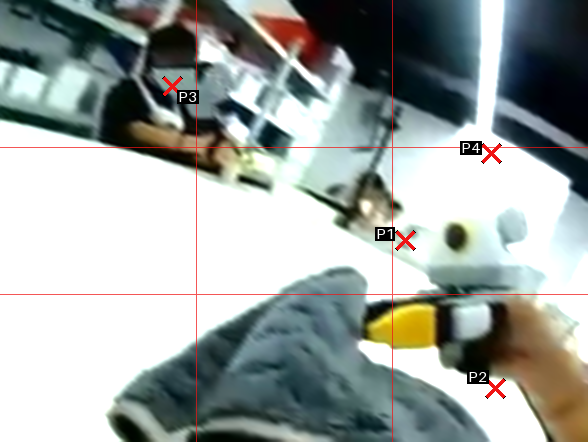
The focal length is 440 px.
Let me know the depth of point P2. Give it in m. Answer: 0.6 m
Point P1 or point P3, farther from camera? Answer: point P1
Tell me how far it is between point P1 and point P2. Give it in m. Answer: 3.1 m
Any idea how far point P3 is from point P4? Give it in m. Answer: 5.1 m
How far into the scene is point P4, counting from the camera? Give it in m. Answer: 5.7 m
